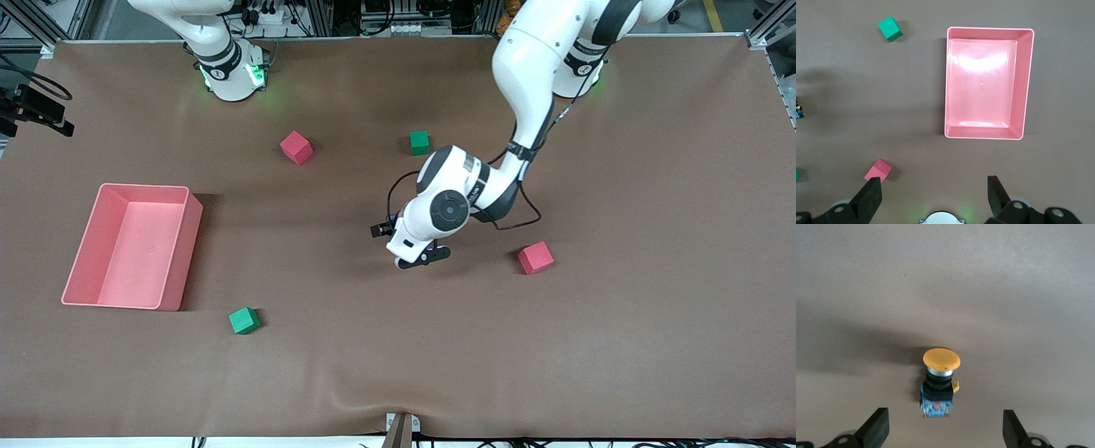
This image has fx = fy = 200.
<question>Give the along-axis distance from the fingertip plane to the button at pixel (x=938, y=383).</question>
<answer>0.037 m</answer>
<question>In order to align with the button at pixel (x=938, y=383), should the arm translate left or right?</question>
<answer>left</answer>
